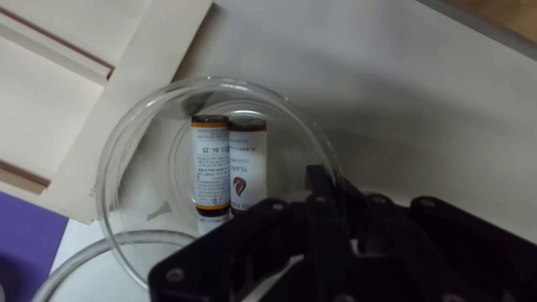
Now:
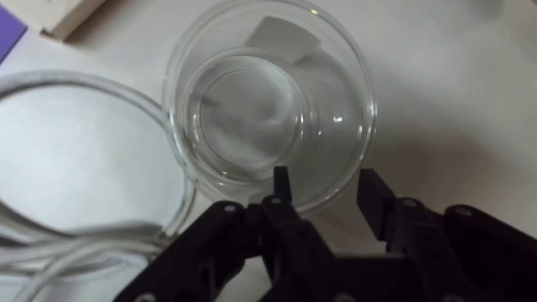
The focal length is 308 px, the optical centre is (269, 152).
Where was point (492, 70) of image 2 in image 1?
[457, 101]
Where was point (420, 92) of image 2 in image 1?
[400, 143]
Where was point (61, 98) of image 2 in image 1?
[110, 258]
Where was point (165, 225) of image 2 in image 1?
out of view
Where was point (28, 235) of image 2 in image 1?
out of view
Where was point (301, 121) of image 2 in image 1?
hidden
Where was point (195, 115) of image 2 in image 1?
hidden
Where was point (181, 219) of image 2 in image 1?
out of view
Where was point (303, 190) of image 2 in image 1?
hidden
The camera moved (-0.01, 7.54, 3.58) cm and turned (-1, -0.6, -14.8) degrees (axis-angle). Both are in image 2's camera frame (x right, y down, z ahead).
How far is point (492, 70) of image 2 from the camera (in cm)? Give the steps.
In image 1: (457, 101)
Lens distortion: small
Corrected for the turn = (457, 101) rotated by (1, 0.6, 14.8) degrees = (469, 146)
Disparity in y = 146 − 70 = 76 px
Pixels from centre = 146 − 152 = -6 px
Depth = (focal length × move down − pixels from centre × move ahead) ÷ disparity = (308 × 7.54 − (-6) × 3.58) ÷ 76 = (2322.32 − (-21.48)) ÷ 76 = 2343.8 ÷ 76 = 30.8 cm
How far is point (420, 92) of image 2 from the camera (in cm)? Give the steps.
In image 1: (400, 143)
Lens distortion: small
Corrected for the turn = (400, 143) rotated by (1, 0.6, 14.8) degrees = (402, 172)
Disparity in y = 172 − 92 = 80 px
Pixels from centre = 172 − 152 = 20 px
Depth = (focal length × move down − pixels from centre × move ahead) ÷ disparity = (308 × 7.54 − 20 × 3.58) ÷ 80 = (2322.32 − 71.6) ÷ 80 = 2250.72 ÷ 80 = 28.1 cm
